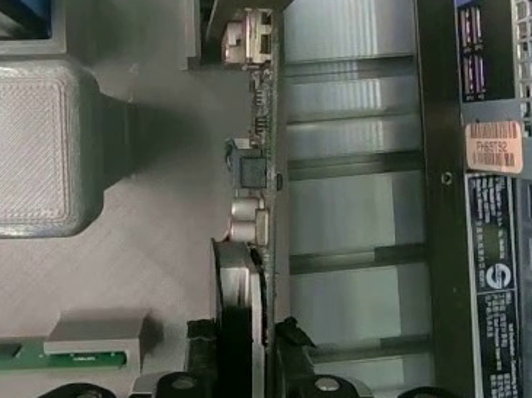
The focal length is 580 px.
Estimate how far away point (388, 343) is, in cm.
24.6
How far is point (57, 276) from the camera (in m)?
0.236
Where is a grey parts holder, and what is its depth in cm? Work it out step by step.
Position in the image: (8, 134)
Opposite edges: (5, 63), (13, 236)
Size in pixels = sqrt((13 - 5)^2 + (236 - 63)^2) = 173 px
Physical size: about 2.8 cm
Distance = focal length * physical size / size in pixels = 580 * 2.8 / 173 = 9.4 cm
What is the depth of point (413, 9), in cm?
23.8
